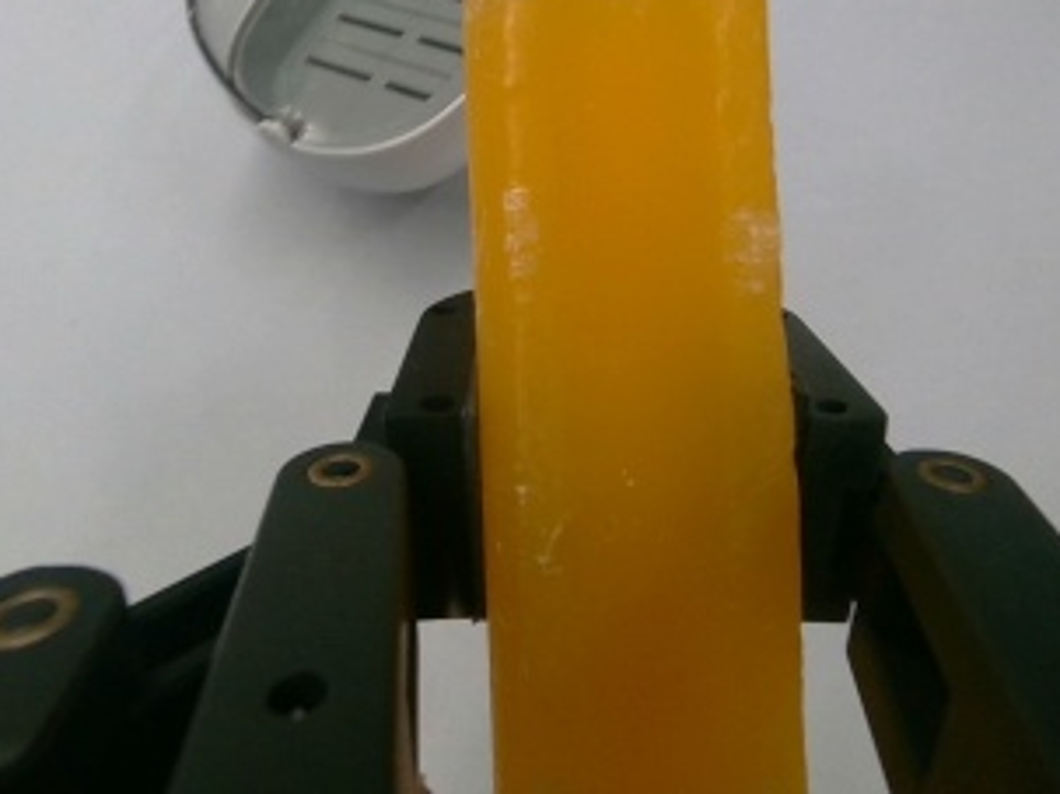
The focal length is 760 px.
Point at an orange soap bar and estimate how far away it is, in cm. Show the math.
Position in the image: (627, 358)
Endpoints: (476, 385), (787, 372)
Apparent size = √((787 − 476)² + (385 − 372)²) = 311 px
Real size ≈ 3.3 cm
Distance from the camera = focal length × real size ÷ apparent size = 760 × 3.3 ÷ 311 = 8.1 cm
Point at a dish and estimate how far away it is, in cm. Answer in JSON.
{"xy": [337, 61], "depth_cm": 20.2}
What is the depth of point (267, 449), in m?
0.221
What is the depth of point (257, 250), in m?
0.238
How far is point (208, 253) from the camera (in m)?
0.238
